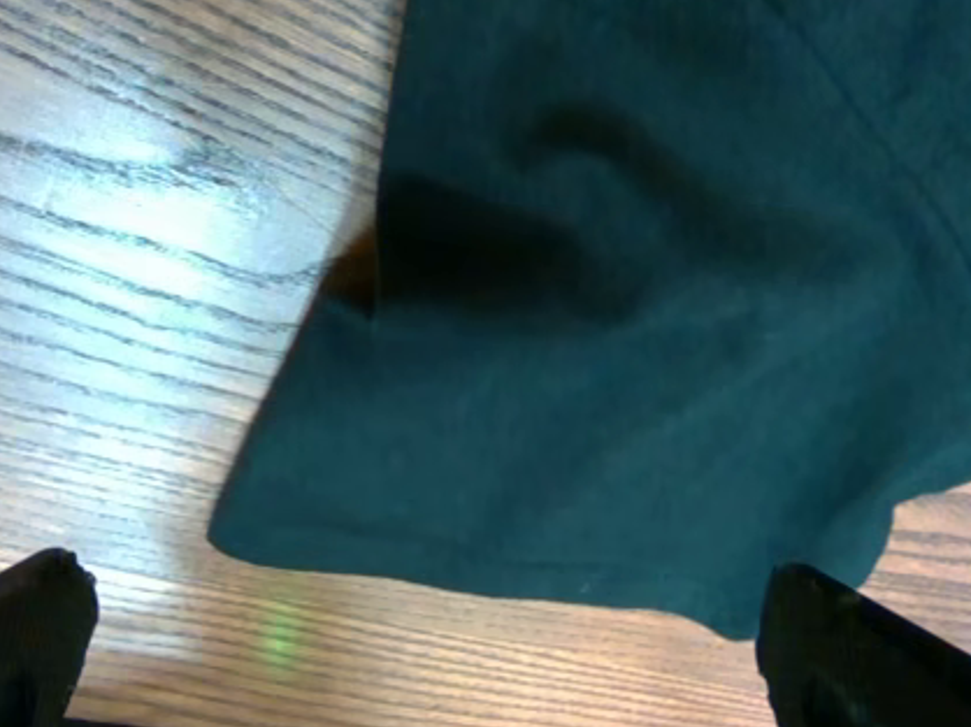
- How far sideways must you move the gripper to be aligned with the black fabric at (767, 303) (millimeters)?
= right: 66
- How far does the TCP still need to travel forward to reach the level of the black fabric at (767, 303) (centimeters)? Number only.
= 6.2
